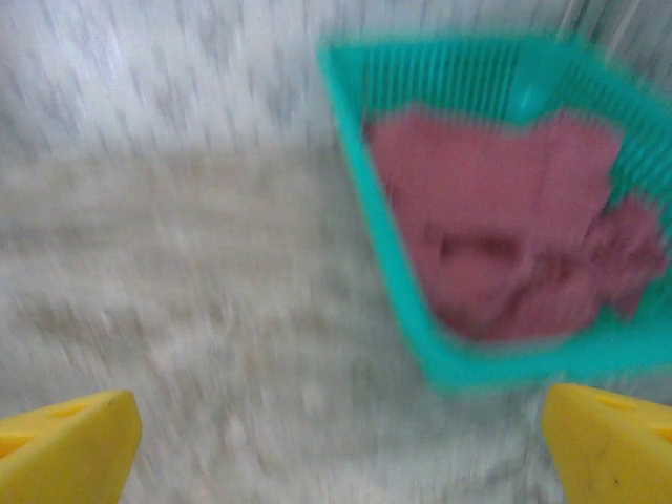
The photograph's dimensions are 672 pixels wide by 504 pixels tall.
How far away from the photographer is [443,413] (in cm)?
25.5

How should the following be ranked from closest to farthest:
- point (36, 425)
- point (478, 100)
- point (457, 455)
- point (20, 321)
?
point (36, 425) → point (457, 455) → point (20, 321) → point (478, 100)

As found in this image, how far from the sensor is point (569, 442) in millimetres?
85

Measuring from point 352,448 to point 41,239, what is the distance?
307mm

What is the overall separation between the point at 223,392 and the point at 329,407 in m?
0.068

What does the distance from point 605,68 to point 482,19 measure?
12.6cm

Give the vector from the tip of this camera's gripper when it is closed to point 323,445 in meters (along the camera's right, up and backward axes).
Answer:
(-0.009, -0.078, -0.147)

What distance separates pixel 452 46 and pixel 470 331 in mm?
282

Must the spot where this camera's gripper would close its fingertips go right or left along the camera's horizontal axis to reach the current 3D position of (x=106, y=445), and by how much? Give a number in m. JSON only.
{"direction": "left", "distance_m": 0.048}

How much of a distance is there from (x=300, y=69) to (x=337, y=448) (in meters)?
0.358

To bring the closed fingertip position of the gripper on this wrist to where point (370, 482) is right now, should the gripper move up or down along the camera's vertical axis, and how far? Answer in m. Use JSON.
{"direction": "down", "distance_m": 0.093}

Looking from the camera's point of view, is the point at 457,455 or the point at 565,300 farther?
the point at 565,300

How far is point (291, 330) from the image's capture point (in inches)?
11.53

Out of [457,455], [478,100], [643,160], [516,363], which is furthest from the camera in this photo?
[478,100]

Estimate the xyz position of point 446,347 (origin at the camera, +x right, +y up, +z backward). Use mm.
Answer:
(45, -39, -168)

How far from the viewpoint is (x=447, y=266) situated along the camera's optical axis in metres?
0.304

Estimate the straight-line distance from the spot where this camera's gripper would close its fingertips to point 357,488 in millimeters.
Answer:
164

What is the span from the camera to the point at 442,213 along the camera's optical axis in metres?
0.328

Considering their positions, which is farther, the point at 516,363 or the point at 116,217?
the point at 116,217

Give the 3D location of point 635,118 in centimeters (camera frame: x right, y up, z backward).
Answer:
(24.5, 11.0, -33.3)

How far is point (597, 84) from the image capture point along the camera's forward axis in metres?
0.365

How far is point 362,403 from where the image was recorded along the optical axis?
0.258m

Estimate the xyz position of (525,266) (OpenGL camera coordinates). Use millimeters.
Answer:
(136, -10, -295)

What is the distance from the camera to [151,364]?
271 mm

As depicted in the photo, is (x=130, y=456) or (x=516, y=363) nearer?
(x=130, y=456)

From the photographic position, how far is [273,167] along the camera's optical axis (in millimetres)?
420

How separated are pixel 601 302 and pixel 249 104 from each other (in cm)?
38.0
